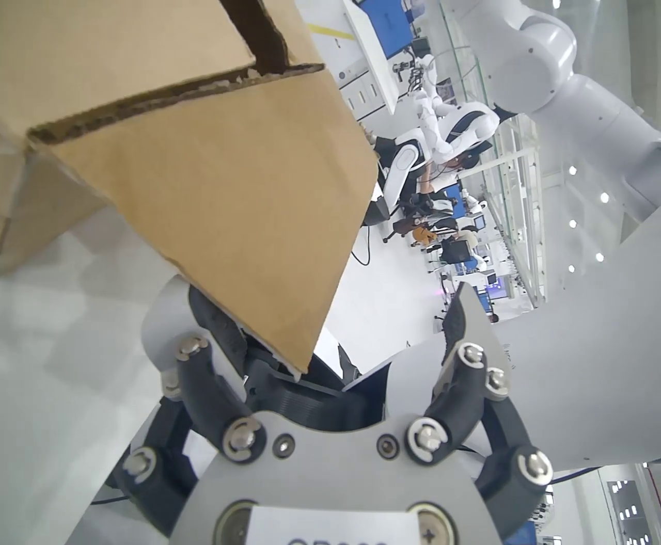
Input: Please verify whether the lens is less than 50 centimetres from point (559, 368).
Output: Yes.
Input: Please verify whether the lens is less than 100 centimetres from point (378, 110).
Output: No.
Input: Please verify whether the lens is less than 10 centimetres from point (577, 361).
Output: No.
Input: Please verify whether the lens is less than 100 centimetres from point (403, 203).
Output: No.
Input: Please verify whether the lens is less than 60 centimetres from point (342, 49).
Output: No.
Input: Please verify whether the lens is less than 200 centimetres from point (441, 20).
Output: No.
